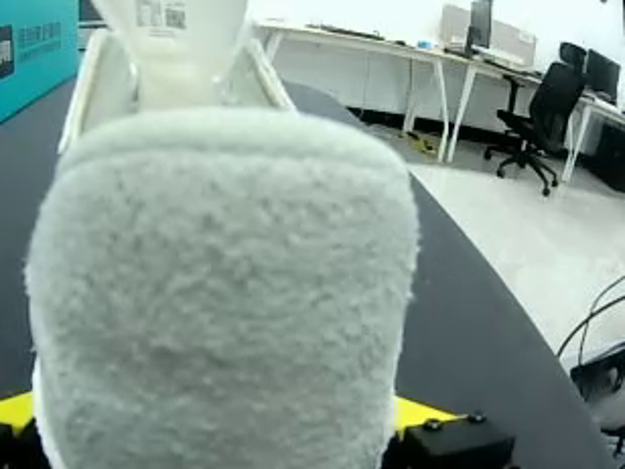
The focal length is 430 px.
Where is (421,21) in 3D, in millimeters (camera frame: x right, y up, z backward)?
(970, 1701, -3118)

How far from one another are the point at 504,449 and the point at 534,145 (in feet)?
11.009

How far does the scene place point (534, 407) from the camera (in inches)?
6.48

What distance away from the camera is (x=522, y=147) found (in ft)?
10.774

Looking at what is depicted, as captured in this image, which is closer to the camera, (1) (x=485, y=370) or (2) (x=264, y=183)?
(2) (x=264, y=183)

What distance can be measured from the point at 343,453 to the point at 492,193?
285.6 cm

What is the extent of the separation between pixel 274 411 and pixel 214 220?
0.030 meters

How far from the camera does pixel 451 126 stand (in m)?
3.430

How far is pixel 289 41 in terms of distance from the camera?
10.089ft

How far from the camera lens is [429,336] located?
0.194 metres

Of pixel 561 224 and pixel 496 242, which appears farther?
pixel 561 224

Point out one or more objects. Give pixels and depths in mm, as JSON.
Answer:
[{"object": "white shoe", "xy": [203, 273], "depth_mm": 52}]

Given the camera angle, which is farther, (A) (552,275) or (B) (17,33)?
(A) (552,275)

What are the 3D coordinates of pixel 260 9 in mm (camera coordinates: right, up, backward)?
(-305, 1659, -2829)

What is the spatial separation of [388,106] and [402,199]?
369.4 centimetres

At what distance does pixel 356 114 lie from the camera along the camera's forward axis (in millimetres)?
3469

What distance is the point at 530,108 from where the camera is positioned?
2.668 meters

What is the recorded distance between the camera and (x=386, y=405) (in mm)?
71
